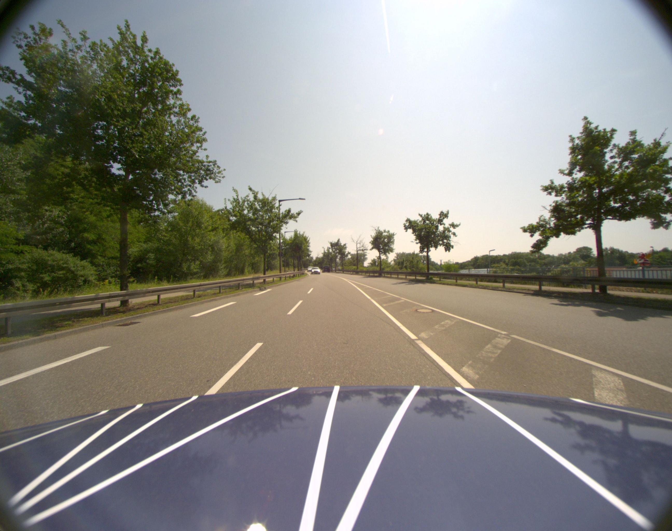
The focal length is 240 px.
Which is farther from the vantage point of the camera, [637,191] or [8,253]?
[8,253]

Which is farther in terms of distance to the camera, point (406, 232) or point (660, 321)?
point (406, 232)

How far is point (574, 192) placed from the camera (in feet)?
31.4

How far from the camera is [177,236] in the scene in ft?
66.2

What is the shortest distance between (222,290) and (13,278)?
880 cm

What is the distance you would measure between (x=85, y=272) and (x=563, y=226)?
78.6 feet

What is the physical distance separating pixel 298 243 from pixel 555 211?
1017 inches

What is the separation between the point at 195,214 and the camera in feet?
68.7

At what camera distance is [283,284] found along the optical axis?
2097cm

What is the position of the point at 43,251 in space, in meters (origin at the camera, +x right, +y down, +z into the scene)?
(-16.60, -0.92, 13.33)

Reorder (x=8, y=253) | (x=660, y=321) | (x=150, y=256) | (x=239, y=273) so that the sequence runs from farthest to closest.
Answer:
(x=239, y=273), (x=150, y=256), (x=8, y=253), (x=660, y=321)

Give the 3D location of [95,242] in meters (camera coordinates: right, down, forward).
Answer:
(-17.42, -1.84, 17.00)

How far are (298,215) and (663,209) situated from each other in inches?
700

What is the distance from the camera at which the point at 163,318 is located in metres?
8.54

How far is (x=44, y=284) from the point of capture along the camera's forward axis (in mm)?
11567

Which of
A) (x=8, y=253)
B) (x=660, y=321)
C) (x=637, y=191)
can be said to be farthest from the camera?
(x=8, y=253)

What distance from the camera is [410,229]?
69.4 feet

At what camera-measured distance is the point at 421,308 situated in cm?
889

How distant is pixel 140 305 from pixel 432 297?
44.4 feet

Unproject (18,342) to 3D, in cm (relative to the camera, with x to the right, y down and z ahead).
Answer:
(-736, 170, 545)

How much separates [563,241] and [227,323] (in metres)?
14.5

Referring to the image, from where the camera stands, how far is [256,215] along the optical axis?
1967cm

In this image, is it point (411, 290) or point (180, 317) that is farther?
point (411, 290)
